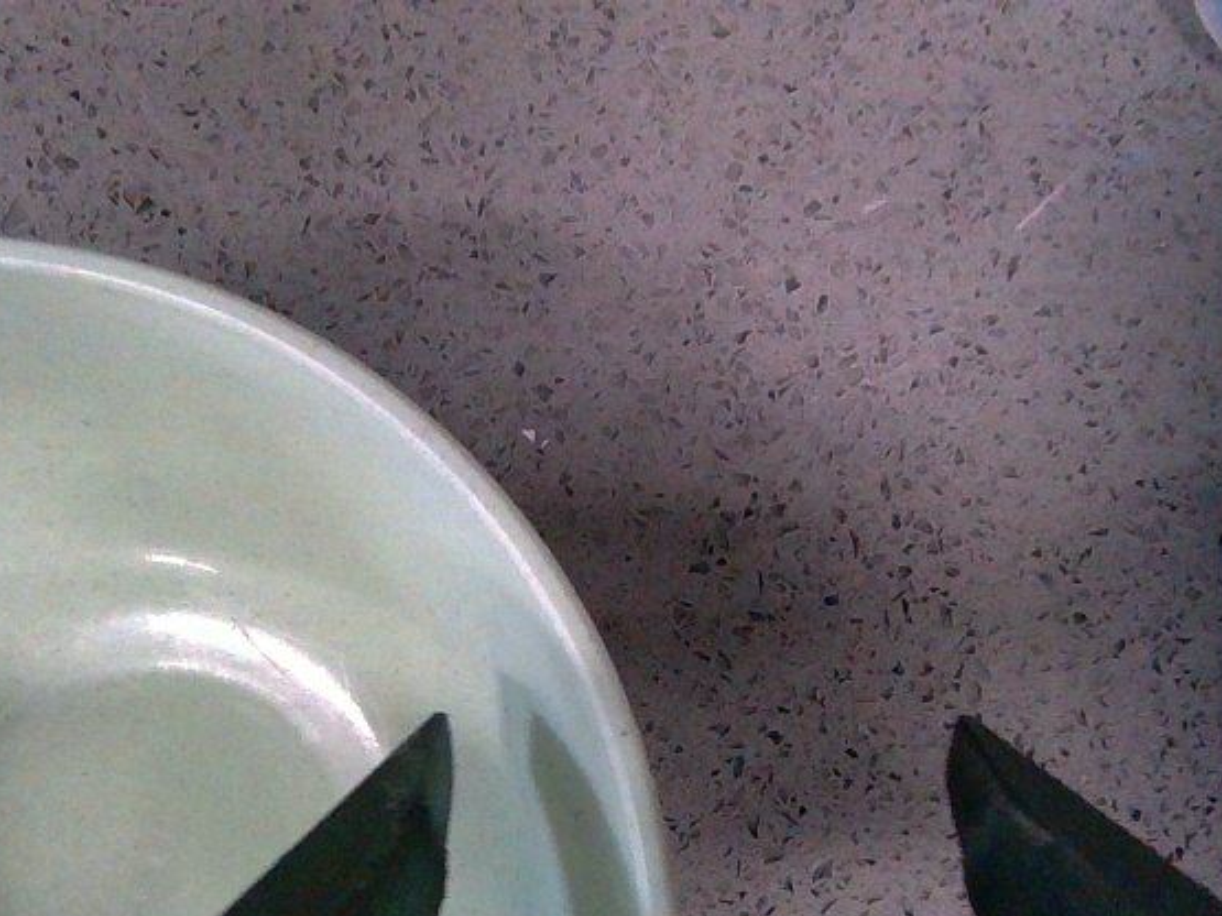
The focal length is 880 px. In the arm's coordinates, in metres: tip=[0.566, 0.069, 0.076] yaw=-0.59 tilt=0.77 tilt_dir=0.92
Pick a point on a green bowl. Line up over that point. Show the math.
Green bowl: at (205, 566)
Going straight down, the gripper lands at: (650, 740)
Gap right in the picture ≈ -0.063 m
Gap up in the picture ≈ 0.023 m
Picture right, in the arm's axes = (cos(yaw), sin(yaw)) = (cos(-0.59), sin(-0.59)) = (0.831, -0.556)
Picture up, in the arm's axes = (-sin(yaw), cos(yaw)) = (0.556, 0.831)
Move = gap right × picture right + gap up × picture up = -0.063 × (0.831, -0.556) + 0.023 × (0.556, 0.831) = (-0.040, 0.054) m
Goal = tip + move = (0.566, 0.069) + (-0.040, 0.054) = (0.526, 0.123) m
Distance to move = √((-0.040)² + 0.054²) = 0.067 m
Lined up already (within 0.02 m)? 0.067 ≥ 0.02, so no
